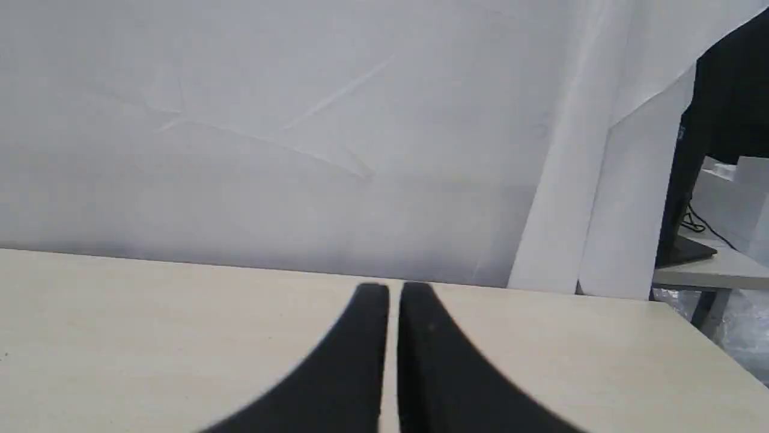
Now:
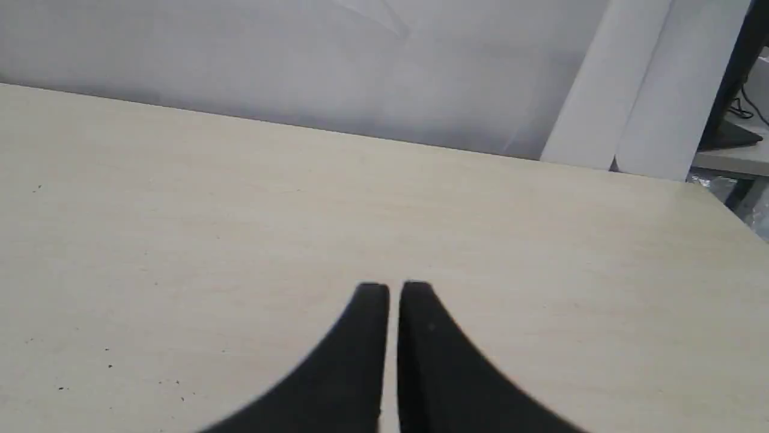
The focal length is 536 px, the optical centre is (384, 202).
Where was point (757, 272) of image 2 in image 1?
[730, 389]
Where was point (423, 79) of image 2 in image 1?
[389, 218]
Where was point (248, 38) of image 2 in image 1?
[221, 191]
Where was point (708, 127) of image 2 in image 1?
[661, 245]
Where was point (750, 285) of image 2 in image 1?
[725, 404]
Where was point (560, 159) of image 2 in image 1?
[527, 285]
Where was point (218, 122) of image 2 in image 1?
[192, 271]
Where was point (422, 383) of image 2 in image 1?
on the gripper
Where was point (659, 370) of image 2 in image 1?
out of view
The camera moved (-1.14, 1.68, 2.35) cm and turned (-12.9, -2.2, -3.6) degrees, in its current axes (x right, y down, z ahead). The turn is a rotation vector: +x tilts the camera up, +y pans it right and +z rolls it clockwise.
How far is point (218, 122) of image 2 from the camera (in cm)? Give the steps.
In image 1: (192, 271)
Lens distortion: small
Corrected for the turn = (192, 271) rotated by (12.9, 2.2, 3.6) degrees = (215, 138)
Shift in y = 138 - 122 = 16 px
Pixels from centre = 138 - 202 = -64 px
Depth = (focal length * move down - pixels from centre * move ahead) / shift = (536 * 1.68 - (-64) * 2.35) / 16 = (900.48 - (-150.4)) / 16 = 1050.88 / 16 = 65.7 cm
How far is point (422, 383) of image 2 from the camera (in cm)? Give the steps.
In image 1: it moves with the camera, so can't triangulate
Depth ≈ 7.6 cm
